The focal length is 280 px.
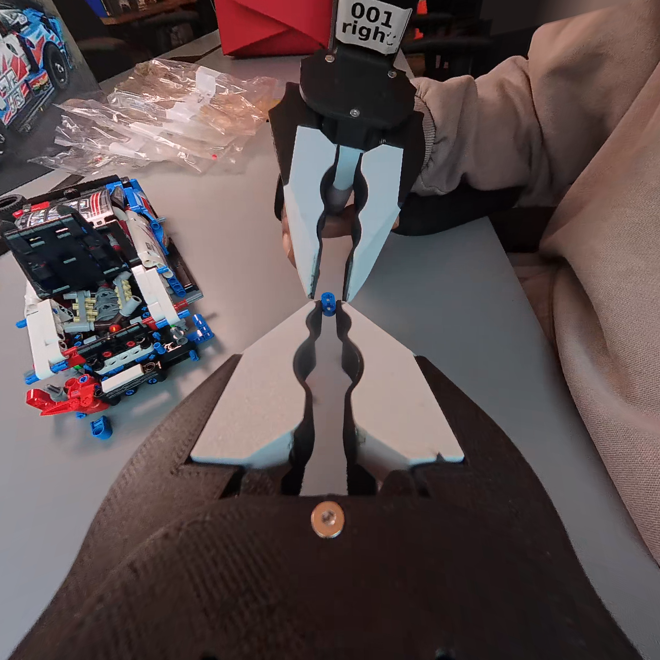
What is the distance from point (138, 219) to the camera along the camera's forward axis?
270 mm

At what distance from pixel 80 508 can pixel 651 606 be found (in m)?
0.292

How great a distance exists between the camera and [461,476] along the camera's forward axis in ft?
0.200

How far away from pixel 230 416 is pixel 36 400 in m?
0.204

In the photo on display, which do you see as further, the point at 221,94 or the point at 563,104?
the point at 221,94

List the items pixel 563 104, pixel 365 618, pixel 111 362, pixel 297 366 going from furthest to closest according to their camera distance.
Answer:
pixel 563 104
pixel 111 362
pixel 297 366
pixel 365 618

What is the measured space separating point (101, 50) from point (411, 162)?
0.992 meters

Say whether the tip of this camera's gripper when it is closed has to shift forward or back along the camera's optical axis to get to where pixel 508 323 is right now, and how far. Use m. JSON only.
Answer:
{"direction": "forward", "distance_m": 0.069}

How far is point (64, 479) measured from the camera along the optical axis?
0.171 m

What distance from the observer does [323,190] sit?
0.166m

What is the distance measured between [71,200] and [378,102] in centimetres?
28.2

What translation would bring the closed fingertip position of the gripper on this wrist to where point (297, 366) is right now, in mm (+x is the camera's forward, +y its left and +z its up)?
(-60, 11, -27)

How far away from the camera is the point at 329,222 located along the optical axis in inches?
8.78

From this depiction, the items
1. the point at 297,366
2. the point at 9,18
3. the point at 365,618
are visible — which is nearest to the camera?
the point at 365,618

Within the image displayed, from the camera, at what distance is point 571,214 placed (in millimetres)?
252

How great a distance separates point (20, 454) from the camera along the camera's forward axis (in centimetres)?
18.2

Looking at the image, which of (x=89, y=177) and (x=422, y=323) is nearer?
(x=422, y=323)

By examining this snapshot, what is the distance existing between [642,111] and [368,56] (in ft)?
0.638

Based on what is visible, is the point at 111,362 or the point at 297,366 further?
the point at 111,362

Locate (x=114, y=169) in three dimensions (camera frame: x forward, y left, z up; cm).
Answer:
(43.4, 33.8, 25.1)

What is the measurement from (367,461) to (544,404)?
17.1 cm

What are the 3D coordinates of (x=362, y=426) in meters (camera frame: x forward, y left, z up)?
(0.072, -0.008, -0.025)

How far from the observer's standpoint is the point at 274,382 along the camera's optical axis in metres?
0.085

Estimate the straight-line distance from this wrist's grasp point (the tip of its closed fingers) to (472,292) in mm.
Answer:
156

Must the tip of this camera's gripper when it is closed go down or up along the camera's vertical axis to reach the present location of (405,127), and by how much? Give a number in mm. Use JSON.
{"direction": "up", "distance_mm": 113}

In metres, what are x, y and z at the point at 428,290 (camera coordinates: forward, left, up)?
(0.249, -0.088, 0.035)

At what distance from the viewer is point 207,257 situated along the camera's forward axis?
0.298 m
